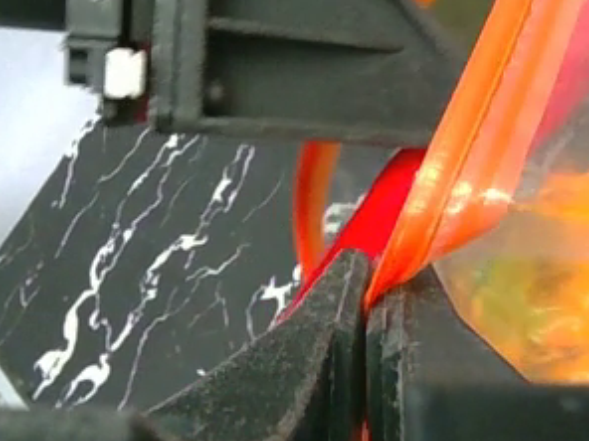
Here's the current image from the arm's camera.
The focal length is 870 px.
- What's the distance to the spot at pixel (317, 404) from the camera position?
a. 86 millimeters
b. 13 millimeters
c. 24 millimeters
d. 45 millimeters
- a
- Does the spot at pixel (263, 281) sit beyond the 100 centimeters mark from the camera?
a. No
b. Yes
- a
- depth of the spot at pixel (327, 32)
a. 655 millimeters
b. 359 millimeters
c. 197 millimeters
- c
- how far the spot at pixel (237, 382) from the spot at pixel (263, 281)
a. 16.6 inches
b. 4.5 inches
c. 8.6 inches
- a
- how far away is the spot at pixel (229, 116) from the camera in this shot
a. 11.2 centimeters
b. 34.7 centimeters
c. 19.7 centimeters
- c
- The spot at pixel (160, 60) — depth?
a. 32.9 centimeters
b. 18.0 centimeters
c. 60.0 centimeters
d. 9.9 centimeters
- b
